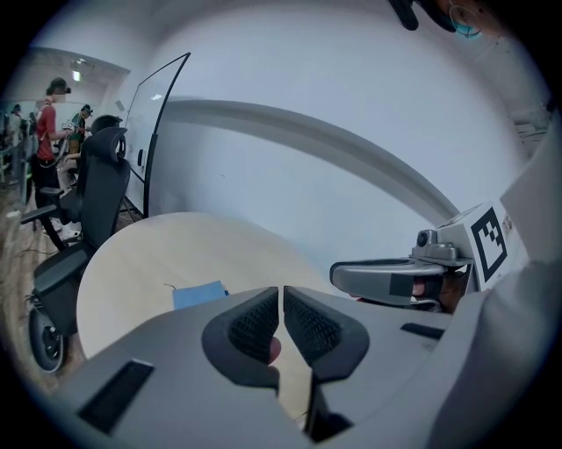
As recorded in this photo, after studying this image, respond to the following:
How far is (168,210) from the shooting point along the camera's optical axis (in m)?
1.224

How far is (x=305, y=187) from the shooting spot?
2.886 feet

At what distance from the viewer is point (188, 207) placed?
1.141 m

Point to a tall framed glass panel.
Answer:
[147, 112]

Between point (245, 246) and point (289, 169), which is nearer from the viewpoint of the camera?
point (245, 246)

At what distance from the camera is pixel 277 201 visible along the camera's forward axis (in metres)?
0.940

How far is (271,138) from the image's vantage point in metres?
0.845

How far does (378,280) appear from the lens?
93mm

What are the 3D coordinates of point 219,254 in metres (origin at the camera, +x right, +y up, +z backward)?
(-0.267, -0.141, -0.540)

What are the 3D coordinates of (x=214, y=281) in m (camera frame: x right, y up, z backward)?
(-0.222, -0.199, -0.393)

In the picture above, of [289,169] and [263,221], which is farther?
[263,221]

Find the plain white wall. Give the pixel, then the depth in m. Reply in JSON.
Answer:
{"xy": [351, 106], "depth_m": 0.554}

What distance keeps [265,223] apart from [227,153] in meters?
0.628

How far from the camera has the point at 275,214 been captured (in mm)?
967

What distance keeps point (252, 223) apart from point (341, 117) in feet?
2.990

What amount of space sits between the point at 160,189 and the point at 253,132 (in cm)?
126.6

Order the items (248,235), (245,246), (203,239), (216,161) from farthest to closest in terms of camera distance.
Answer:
(216,161) → (248,235) → (245,246) → (203,239)

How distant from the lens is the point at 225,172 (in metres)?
0.976

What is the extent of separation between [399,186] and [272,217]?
3.118ft
